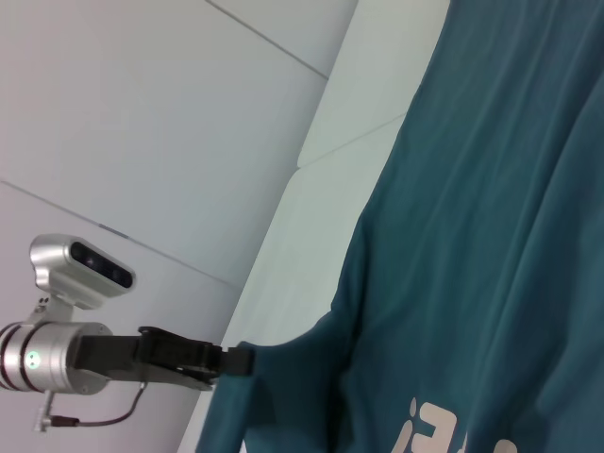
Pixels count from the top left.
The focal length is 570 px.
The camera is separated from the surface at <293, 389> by 44.4 centimeters.
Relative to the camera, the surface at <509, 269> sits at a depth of 36.3 centimeters.
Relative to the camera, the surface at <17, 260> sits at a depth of 80.9 centimeters.
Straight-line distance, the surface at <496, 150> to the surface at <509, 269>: 11.7 centimeters.
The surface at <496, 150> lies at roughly 44.1 centimeters from the camera.
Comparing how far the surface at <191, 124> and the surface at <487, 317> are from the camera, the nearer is the surface at <487, 317>.
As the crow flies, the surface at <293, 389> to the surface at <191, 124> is 57.5 centimeters.
